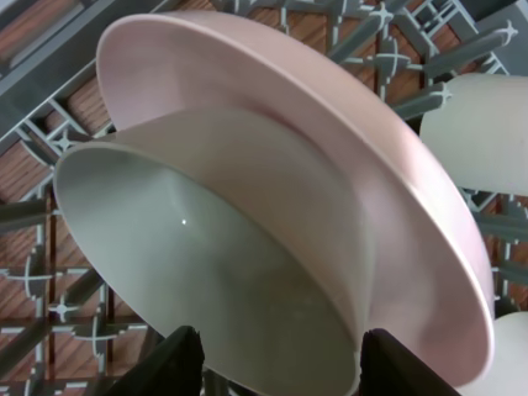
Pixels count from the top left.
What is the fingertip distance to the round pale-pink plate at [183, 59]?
9.5 cm
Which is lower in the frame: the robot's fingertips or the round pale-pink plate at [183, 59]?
the robot's fingertips
